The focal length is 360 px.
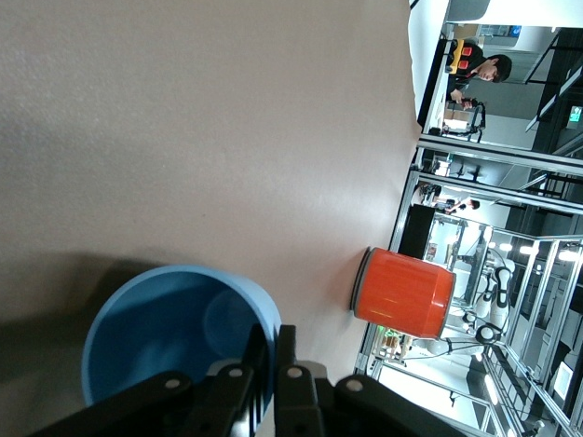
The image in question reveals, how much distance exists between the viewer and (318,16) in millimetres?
298

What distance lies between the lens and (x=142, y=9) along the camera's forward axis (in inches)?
5.68

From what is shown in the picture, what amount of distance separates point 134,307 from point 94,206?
47 millimetres

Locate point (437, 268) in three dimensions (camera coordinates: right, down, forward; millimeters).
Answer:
(326, 113, 800)

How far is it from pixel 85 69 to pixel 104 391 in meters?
0.125

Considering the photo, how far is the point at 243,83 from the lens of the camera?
0.221m

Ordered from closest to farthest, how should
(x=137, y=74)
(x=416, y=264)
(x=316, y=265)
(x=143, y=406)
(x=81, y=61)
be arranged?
(x=143, y=406)
(x=81, y=61)
(x=137, y=74)
(x=316, y=265)
(x=416, y=264)

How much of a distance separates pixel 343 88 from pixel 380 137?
291mm

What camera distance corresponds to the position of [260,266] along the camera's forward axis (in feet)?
1.011

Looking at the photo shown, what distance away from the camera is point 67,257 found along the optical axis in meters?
0.139

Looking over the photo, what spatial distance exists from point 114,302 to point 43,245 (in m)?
0.033

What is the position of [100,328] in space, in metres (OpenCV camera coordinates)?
(-0.075, 0.043, 0.141)

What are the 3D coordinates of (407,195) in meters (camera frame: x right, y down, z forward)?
(0.580, -0.116, 1.797)

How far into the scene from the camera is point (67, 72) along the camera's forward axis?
4.83 inches

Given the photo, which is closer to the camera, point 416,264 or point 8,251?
point 8,251

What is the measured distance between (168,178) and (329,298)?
46.3cm

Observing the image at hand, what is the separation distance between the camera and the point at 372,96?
544mm

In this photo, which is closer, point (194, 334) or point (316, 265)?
point (194, 334)

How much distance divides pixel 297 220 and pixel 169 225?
0.192 meters

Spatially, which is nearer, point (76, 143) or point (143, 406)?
point (143, 406)

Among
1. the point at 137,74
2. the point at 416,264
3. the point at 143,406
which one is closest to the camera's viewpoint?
the point at 143,406

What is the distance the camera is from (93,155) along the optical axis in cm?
13.9

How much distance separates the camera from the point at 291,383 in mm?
112
